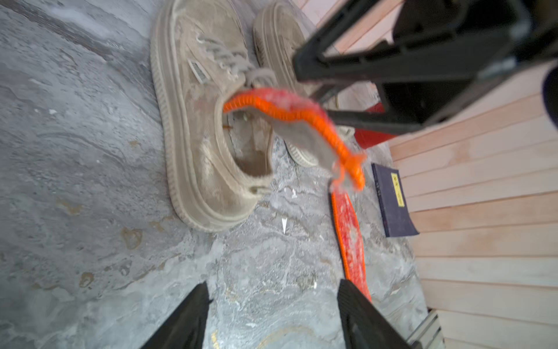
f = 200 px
hand-cam up/down offset from the gripper's centerline to the shoe at column 218, row 147 (mm): 43 up
the shoe at column 218, row 147 left/right of gripper: left
sensor-to-shoe at column 218, row 147 distance (mm): 141
